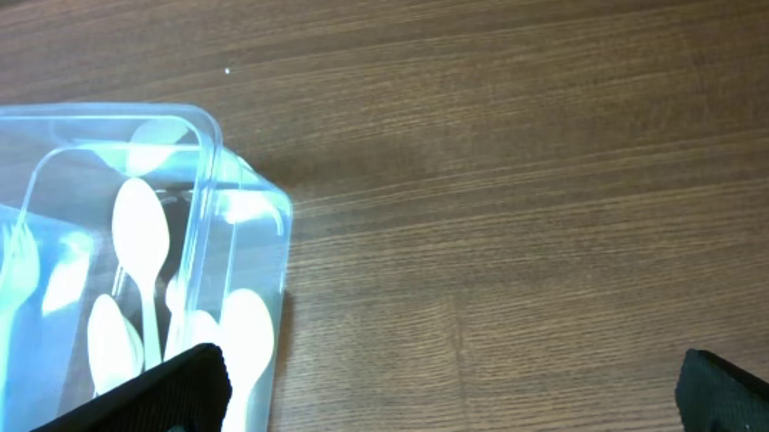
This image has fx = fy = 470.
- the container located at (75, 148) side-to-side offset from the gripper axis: Left: 0.20 meters
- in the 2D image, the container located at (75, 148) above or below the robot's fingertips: Above
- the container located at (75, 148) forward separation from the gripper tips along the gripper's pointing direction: 0.16 meters
